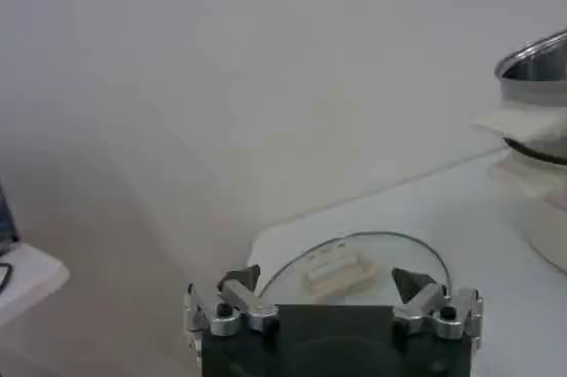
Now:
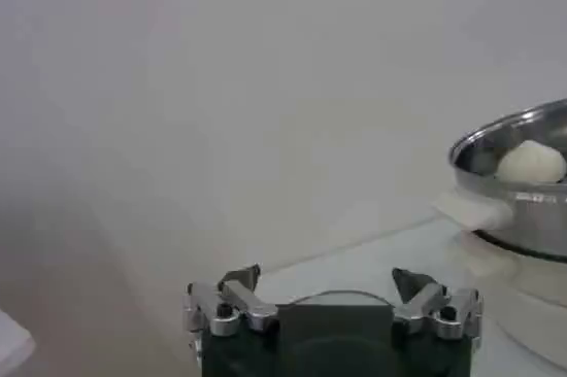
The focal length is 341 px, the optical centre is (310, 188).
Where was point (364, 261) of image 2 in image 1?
[393, 204]
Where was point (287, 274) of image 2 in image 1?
[313, 219]
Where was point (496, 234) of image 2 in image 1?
[552, 150]
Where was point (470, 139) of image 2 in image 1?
[520, 56]
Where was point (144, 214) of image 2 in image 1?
[168, 161]
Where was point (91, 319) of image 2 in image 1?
[124, 265]
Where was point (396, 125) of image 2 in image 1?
[429, 57]
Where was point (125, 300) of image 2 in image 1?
[155, 247]
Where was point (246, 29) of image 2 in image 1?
out of view
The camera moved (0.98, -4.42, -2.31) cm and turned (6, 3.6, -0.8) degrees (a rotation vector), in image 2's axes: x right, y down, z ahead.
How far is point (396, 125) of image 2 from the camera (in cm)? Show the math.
In image 1: (429, 57)
Lens distortion: small
Without the rotation = (429, 57) rotated by (-6, -3.6, 0.8) degrees = (403, 100)
Parallax in y = 100 - 125 = -25 px
Pixels from centre = 100 - 188 = -88 px
Depth = (focal length · move down - pixels from centre · move ahead) / parallax = (341 · (-4.42) - (-88) · (-2.31)) / (-25) = (-1507.22 - 203.28) / (-25) = -1710.5 / (-25) = 68.4 cm
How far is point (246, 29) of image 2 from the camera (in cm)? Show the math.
In image 1: out of view, so can't triangulate
Depth ≈ 61.0 cm
